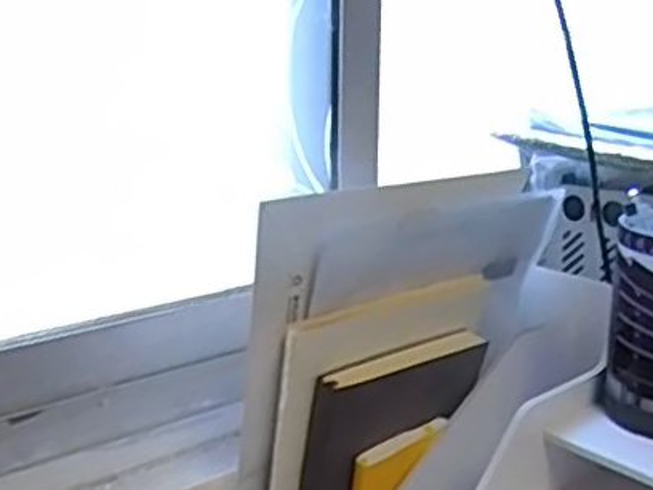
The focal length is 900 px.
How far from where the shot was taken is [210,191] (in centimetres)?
90.3

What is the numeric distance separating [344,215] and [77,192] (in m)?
0.41

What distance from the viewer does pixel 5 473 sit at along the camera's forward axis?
0.60m

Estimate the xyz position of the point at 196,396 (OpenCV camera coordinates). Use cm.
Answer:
(-9.8, 11.4, 68.0)

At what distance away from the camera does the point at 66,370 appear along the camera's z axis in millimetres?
609

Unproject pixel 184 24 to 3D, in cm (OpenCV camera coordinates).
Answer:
(-11.7, -18.3, 75.1)

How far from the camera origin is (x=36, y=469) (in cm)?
61.0

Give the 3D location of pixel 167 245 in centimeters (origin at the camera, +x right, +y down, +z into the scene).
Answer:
(-16.2, 0.1, 92.5)

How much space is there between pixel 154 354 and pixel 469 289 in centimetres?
23.2

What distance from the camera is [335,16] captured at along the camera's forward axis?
70.0 cm

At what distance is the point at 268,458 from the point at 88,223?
40.3cm

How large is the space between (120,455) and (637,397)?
0.36 meters

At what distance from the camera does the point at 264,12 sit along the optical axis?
2.550 ft

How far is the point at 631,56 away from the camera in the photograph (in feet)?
3.46

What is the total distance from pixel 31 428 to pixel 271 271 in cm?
20.2

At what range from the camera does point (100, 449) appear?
2.085 ft

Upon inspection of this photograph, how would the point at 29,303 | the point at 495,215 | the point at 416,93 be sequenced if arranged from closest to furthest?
the point at 495,215
the point at 416,93
the point at 29,303

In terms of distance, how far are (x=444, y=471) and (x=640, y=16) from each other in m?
0.67

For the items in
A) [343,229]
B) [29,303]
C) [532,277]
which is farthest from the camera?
[29,303]

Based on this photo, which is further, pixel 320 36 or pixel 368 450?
pixel 320 36

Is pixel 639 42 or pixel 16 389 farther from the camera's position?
pixel 639 42

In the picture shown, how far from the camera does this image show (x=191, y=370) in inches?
26.58

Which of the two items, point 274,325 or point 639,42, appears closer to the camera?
point 274,325
